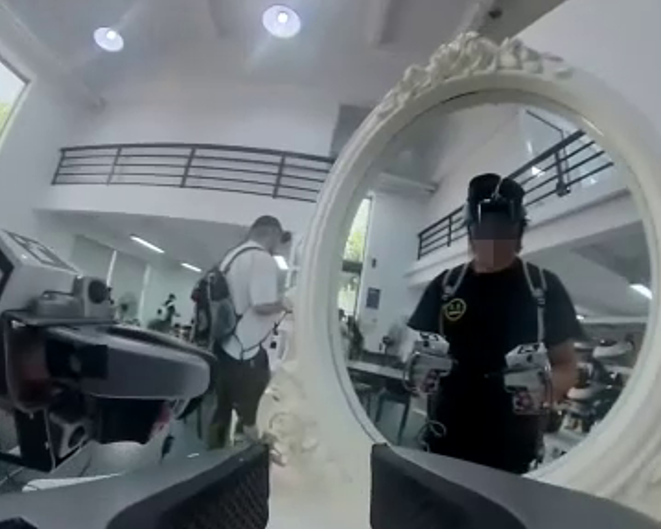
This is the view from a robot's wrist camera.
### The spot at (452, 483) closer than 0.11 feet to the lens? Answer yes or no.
no

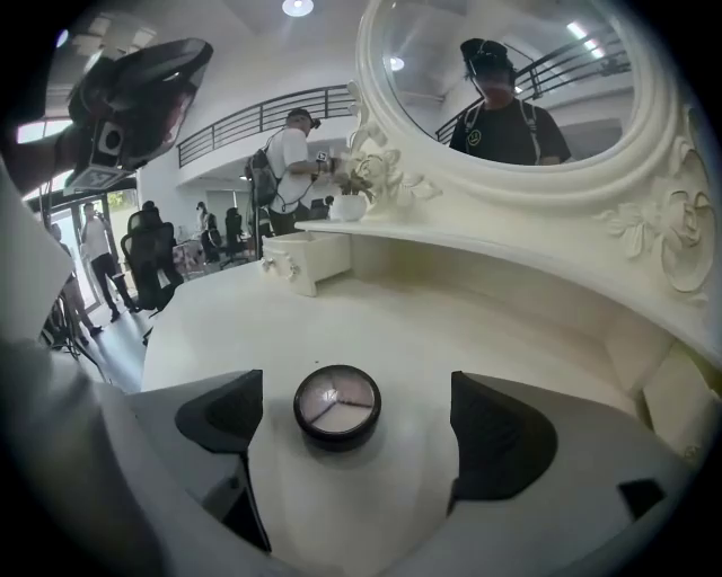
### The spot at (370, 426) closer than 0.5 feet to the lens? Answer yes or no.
yes

